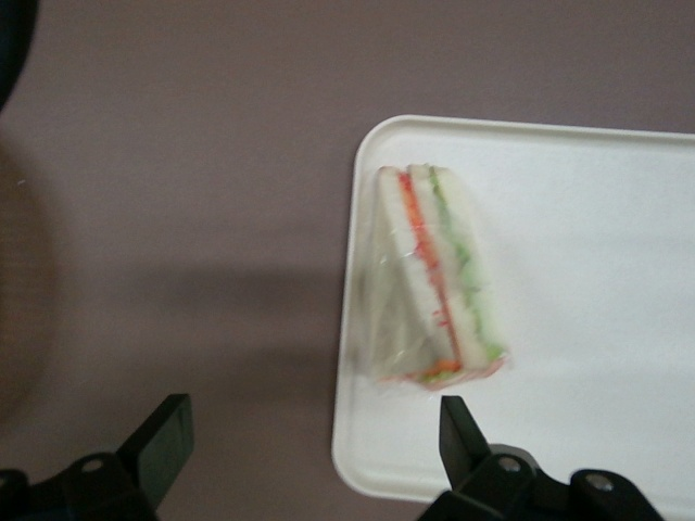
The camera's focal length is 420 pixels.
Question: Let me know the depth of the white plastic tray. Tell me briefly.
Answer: From the viewpoint of this photo, the white plastic tray is 28.6 cm away.

